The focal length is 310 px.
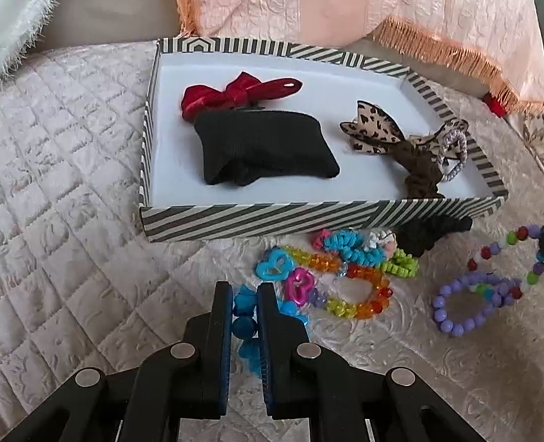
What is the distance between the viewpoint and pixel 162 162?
21.6 centimetres

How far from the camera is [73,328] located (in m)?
0.14

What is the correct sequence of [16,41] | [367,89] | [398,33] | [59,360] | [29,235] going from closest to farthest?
[59,360]
[29,235]
[16,41]
[367,89]
[398,33]

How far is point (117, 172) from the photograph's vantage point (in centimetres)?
21.0

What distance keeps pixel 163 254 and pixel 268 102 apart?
0.601 ft

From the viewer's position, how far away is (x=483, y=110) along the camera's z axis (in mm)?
476

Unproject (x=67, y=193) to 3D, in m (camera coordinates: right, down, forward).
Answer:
(-0.150, -0.020, 0.190)

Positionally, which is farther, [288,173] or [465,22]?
[465,22]

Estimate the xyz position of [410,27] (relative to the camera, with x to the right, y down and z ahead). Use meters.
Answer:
(0.221, -0.295, 0.372)

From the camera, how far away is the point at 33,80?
0.26m

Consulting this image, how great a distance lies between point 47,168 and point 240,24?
1.046 feet

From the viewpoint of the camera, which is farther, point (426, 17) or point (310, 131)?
point (426, 17)

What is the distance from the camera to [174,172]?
213 millimetres

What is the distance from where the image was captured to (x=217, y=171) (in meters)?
0.19

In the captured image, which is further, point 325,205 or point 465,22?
point 465,22

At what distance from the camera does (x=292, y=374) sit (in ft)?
0.24

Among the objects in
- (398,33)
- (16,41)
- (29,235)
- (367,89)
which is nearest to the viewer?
(29,235)

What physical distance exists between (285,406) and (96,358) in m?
0.12

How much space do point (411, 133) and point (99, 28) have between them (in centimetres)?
46.2

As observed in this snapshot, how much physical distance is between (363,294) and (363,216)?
0.168 ft

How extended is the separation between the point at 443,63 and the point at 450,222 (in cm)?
37.0

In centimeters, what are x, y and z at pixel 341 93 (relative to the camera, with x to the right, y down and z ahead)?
(8.3, -14.8, 33.2)

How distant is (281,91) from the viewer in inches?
10.31
